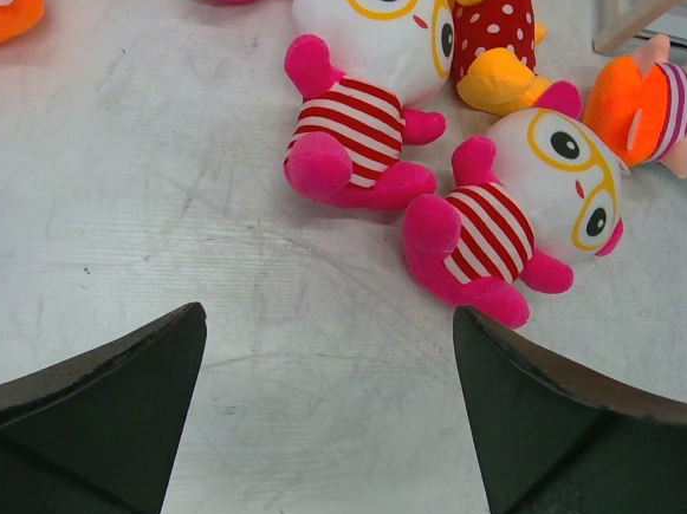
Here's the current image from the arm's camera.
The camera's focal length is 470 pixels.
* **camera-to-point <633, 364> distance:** 403 millimeters
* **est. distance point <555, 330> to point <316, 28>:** 300 millimeters
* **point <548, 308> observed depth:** 391 millimeters
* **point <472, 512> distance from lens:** 353 millimeters
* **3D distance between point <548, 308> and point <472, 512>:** 174 millimeters
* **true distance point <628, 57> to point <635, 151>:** 77 millimeters
